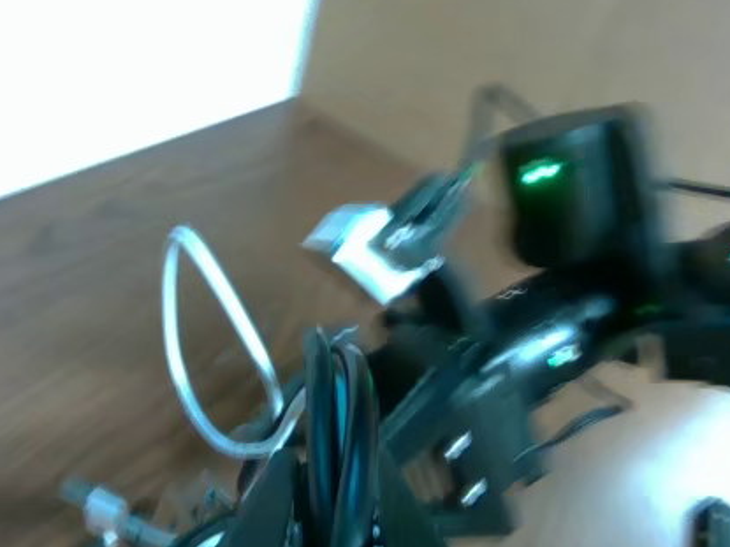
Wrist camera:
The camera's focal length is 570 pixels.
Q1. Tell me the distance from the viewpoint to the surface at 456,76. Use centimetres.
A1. 83.9 cm

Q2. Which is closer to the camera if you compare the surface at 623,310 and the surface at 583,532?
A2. The surface at 623,310

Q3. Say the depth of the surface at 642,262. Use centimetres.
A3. 25.8 cm

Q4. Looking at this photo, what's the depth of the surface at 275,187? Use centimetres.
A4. 75.7 cm

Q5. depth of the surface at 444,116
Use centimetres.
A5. 87.8 cm

